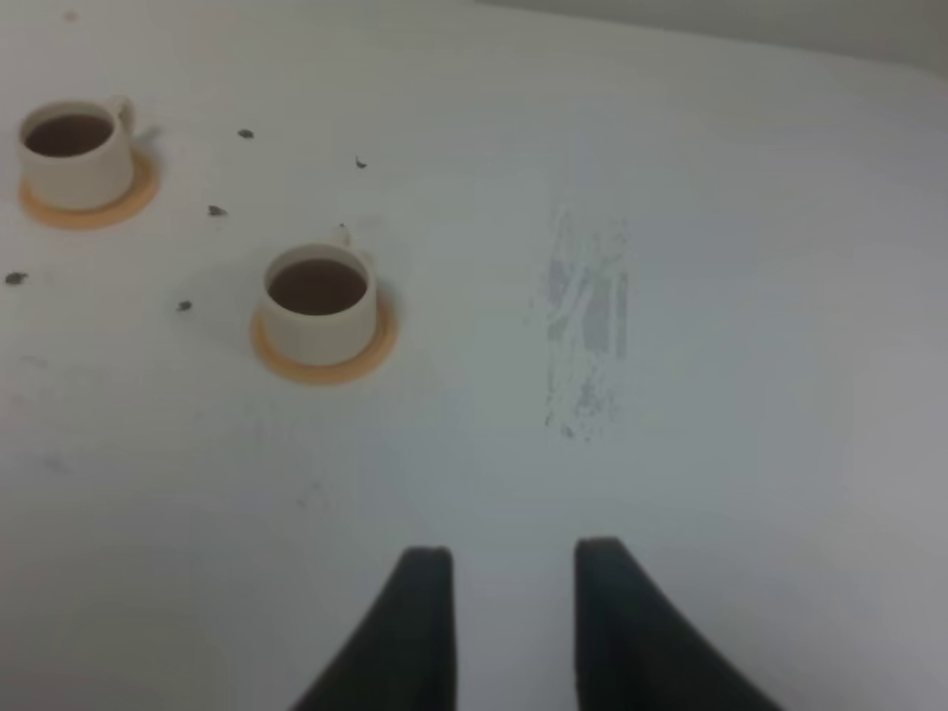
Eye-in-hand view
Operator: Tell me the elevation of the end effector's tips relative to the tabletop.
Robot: 9.8 inches.
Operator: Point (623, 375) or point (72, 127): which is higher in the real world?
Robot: Point (72, 127).
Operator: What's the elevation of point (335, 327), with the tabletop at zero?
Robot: 1.3 inches.
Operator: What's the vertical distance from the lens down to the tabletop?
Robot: 14.1 inches.
